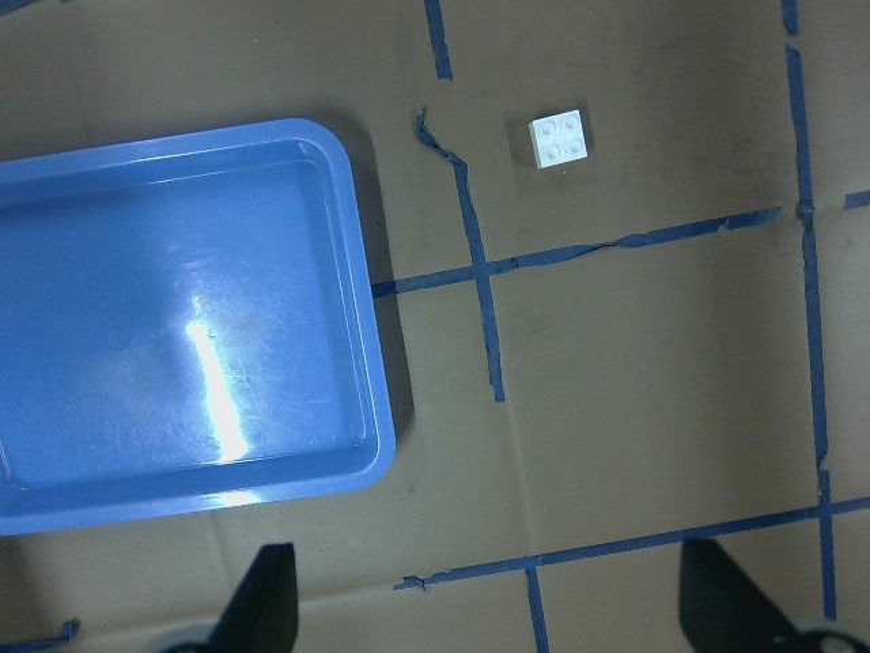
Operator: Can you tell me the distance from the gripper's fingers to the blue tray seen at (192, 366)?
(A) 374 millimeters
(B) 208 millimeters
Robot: A
